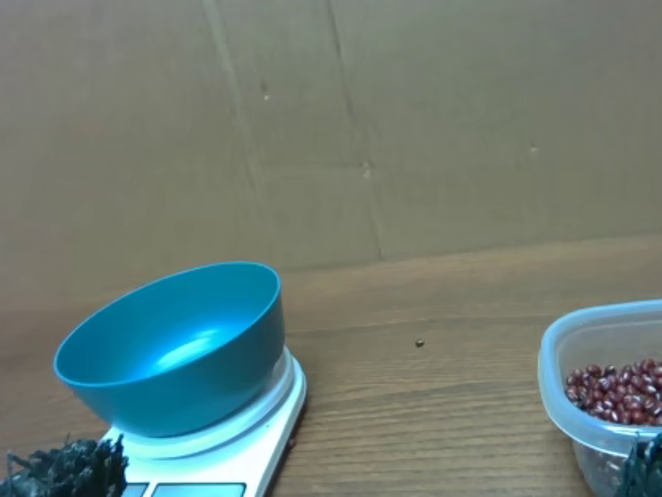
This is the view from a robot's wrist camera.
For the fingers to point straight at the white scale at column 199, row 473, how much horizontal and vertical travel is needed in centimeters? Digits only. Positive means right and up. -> [-11.8, -18.9]
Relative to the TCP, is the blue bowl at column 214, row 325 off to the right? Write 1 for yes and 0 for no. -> 0
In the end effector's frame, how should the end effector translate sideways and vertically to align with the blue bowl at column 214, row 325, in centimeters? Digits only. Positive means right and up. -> [-14.4, -15.7]
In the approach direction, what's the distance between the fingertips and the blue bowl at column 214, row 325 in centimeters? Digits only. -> 32.6
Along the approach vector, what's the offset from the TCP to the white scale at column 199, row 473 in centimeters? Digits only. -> 18.5
